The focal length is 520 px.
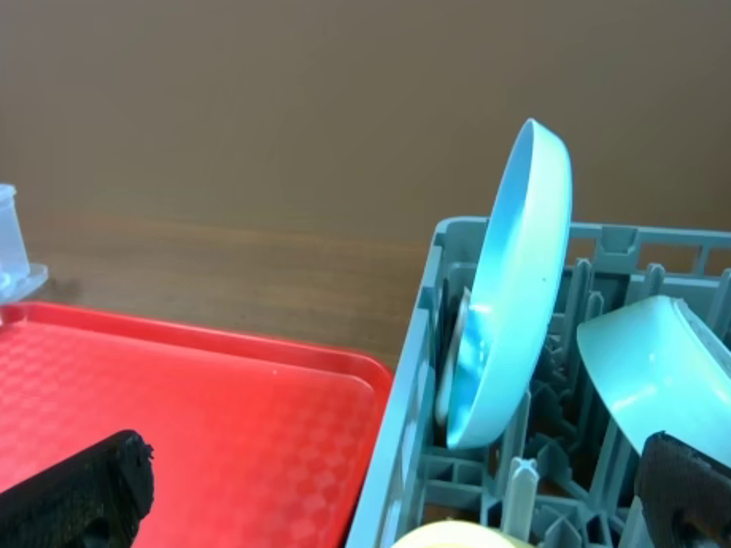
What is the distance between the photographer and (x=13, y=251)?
55.7 cm

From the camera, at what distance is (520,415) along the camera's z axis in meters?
0.262

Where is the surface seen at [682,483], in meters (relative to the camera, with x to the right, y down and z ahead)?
(0.051, 0.033, 0.079)

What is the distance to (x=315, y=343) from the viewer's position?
1.512 ft

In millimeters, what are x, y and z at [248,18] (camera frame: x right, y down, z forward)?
(-132, -292, 590)

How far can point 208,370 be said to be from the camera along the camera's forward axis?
427 millimetres

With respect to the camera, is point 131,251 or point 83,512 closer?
point 83,512

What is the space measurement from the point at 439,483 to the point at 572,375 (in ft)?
0.462

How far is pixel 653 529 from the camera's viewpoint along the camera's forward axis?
8.8cm

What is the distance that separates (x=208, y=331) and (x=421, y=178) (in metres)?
0.306

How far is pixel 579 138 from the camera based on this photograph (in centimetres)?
54.7

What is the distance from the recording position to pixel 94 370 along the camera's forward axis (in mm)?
430

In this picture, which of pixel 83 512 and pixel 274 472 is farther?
pixel 274 472

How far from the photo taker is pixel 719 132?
1.663 ft

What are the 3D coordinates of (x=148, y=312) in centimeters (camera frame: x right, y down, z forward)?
(-21.4, 3.8, 52.3)

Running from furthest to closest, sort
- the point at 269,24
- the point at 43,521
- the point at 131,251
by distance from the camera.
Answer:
the point at 131,251
the point at 269,24
the point at 43,521

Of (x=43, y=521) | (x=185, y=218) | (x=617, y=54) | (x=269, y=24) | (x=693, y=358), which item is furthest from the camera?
(x=185, y=218)

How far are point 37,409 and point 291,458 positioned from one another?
0.655 ft

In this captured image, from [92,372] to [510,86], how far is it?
0.484 meters

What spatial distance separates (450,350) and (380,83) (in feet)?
1.130

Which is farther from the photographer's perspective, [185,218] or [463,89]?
[185,218]

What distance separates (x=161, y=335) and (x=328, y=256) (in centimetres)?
22.6

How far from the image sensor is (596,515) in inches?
10.76
